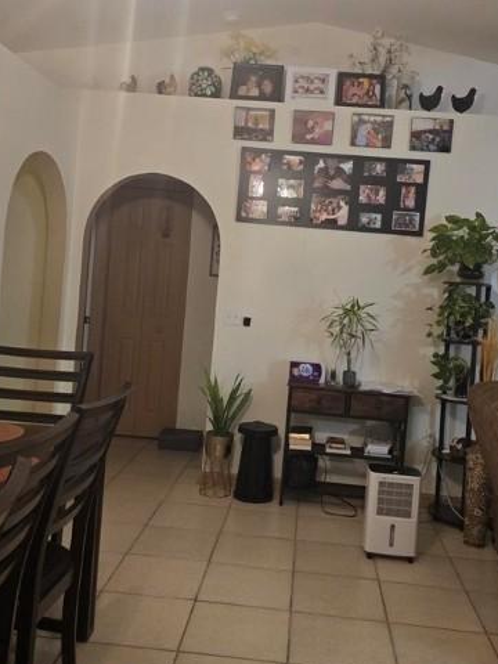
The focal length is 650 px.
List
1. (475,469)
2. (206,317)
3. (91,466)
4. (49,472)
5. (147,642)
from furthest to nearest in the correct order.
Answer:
(206,317)
(475,469)
(147,642)
(91,466)
(49,472)

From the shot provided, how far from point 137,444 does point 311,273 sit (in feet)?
6.70

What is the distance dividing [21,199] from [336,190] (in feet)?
6.93

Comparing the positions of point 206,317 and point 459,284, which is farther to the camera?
point 206,317

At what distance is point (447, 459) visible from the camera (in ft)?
13.2

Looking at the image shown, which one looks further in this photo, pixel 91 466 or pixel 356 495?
pixel 356 495

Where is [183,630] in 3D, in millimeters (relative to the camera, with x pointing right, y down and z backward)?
(-253, 1157, -2645)

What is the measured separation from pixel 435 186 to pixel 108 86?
8.42 ft

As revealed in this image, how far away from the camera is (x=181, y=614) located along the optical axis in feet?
9.03

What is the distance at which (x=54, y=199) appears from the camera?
14.3 feet

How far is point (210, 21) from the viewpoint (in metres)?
4.61

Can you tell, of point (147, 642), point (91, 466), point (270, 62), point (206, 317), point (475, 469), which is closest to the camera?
point (91, 466)

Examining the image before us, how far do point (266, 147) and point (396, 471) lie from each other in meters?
2.27

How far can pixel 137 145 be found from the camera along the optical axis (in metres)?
4.44

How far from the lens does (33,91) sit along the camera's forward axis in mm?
3733

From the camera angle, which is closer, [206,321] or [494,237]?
[494,237]

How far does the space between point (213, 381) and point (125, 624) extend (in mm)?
1996

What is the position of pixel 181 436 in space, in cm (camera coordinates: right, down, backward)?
(-52, 81, -521)

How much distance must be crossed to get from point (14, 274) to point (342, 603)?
9.74ft

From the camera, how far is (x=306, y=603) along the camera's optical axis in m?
2.93

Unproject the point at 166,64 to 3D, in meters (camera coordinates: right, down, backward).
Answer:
(-0.62, -2.03, -4.83)

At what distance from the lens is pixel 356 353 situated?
173 inches

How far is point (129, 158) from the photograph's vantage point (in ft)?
14.6
